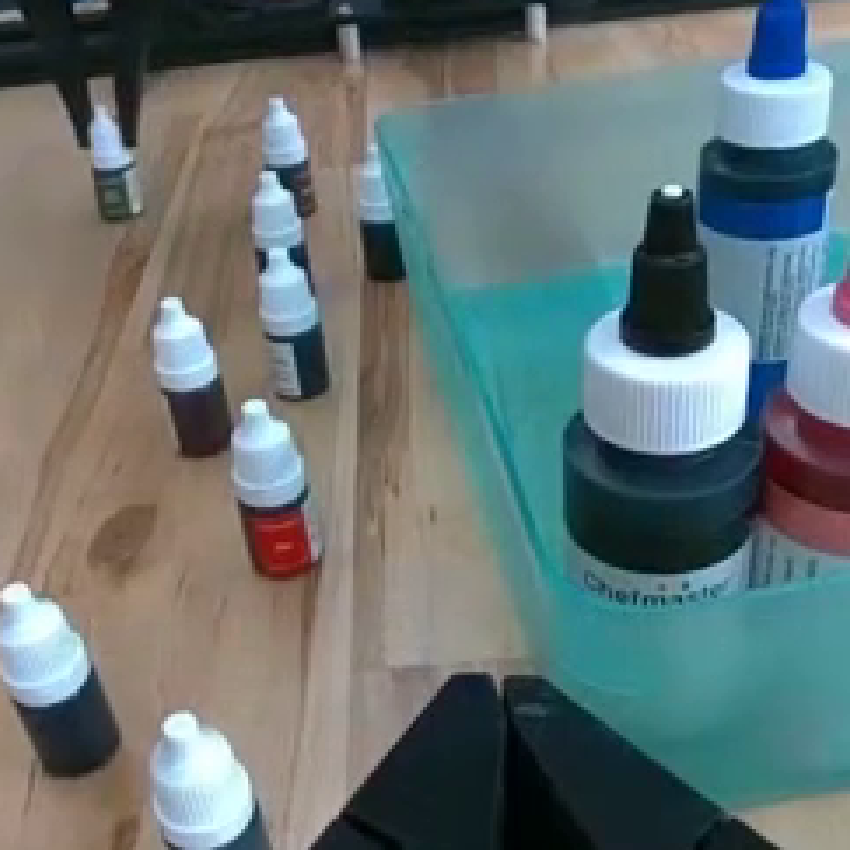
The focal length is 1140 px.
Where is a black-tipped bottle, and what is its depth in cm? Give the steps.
Location: (655, 484)
Edge pixels: (585, 395), (743, 395)
Apparent size = 743 - 585 = 158 px
Actual size: about 2.6 cm
Depth = focal length * actual size / apparent size = 1140 * 2.6 / 158 = 18.8 cm
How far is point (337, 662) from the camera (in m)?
0.273
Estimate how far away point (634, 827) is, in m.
0.073
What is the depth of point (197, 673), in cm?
27.4
